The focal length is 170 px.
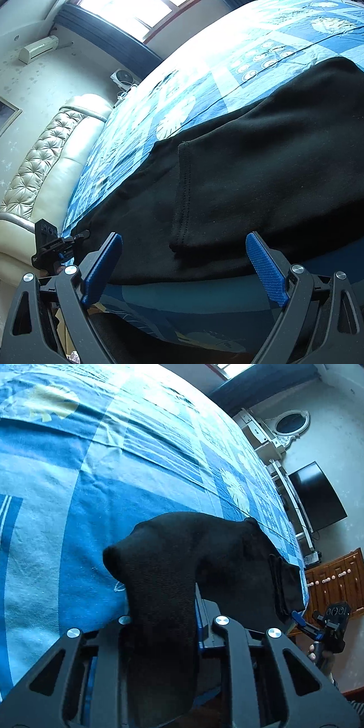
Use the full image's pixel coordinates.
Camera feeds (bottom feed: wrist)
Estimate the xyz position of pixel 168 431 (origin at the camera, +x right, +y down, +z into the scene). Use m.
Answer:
(-0.023, -0.221, 0.279)

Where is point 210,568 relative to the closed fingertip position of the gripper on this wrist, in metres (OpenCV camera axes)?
(0.034, -0.011, 0.042)

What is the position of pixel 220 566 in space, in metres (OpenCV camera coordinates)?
(0.042, 0.023, 0.183)

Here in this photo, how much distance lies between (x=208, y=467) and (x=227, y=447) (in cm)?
32.8

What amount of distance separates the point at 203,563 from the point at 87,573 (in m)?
0.105

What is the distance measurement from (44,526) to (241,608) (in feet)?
0.744

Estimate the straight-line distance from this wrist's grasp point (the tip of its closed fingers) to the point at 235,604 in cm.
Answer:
10.7

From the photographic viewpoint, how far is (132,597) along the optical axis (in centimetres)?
8.4

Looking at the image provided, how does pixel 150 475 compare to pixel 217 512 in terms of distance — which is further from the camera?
pixel 217 512

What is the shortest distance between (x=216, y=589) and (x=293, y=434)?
3110mm

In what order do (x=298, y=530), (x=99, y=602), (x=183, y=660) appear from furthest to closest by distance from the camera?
(x=298, y=530) → (x=99, y=602) → (x=183, y=660)

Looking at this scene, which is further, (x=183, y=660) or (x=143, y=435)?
(x=143, y=435)

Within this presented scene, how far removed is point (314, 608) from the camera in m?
1.239

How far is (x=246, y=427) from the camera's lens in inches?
86.91

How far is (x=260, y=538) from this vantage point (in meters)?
0.332

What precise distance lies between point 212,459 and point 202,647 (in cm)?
39.3

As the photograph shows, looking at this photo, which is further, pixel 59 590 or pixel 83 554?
pixel 83 554

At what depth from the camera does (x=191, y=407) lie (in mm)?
509

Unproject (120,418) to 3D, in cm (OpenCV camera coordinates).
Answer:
(-9.1, -19.5, 19.7)

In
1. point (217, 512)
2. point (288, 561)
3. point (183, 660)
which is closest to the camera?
point (183, 660)

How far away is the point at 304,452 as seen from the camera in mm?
1837

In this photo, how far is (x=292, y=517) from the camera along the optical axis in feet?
5.878

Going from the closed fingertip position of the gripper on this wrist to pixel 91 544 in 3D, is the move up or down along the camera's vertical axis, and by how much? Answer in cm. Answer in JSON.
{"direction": "up", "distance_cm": 3.5}

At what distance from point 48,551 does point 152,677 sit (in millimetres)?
103

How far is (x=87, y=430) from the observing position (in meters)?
0.151

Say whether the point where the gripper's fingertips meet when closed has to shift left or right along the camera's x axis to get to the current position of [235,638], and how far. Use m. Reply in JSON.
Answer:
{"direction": "right", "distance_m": 0.030}

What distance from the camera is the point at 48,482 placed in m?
0.105
